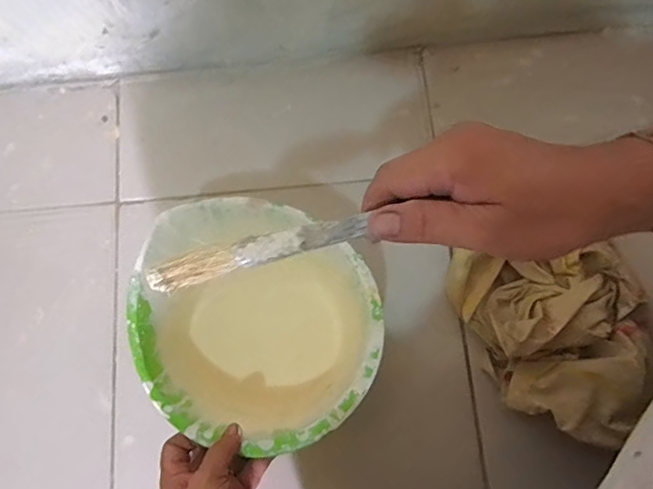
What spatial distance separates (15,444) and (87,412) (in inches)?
3.40

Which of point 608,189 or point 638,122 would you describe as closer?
point 608,189

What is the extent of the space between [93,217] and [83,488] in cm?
31.5

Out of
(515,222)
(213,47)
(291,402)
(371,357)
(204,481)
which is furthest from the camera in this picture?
(213,47)

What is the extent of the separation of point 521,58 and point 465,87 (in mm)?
86

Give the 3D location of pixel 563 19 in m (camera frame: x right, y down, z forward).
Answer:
(0.303, -0.288, 0.662)

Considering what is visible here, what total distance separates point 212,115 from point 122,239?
20.1cm

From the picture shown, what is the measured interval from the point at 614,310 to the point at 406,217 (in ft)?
1.246

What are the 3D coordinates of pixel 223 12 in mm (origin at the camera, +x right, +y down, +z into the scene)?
(-120, -271, 588)

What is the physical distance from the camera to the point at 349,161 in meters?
0.641

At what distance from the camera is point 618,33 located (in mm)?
681

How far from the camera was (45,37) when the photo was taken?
1.973 ft

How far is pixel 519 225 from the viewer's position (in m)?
0.241

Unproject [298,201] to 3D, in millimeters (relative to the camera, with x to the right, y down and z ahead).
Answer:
(-34, -52, 612)

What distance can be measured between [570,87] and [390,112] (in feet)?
0.793

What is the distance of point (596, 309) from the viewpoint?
512mm

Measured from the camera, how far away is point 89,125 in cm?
65.5

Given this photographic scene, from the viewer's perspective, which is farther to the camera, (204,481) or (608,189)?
(204,481)

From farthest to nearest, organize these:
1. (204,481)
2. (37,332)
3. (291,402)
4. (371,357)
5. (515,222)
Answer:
(37,332) > (291,402) > (371,357) > (204,481) > (515,222)

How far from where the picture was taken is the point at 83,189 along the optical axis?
63.2 cm

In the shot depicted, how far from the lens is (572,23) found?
2.196 ft

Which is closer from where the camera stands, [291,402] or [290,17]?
[291,402]

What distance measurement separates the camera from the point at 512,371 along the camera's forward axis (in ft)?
1.774
